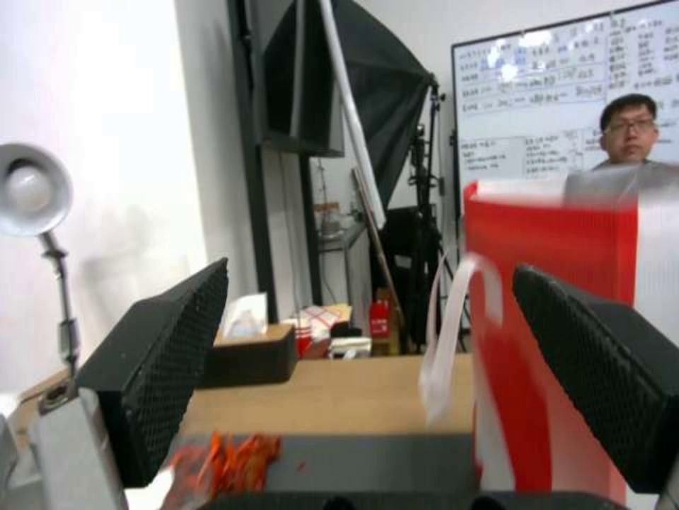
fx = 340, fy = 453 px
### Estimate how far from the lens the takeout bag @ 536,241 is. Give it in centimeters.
19.7 centimetres

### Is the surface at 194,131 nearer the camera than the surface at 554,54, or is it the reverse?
the surface at 194,131

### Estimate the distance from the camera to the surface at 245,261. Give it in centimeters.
103.6 centimetres

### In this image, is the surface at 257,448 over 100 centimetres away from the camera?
no

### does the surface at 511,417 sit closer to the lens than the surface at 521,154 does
yes

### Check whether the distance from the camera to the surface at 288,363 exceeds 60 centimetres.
yes

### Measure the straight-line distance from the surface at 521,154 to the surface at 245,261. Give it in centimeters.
200.4 centimetres

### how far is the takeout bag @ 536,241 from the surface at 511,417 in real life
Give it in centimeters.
10.8 centimetres

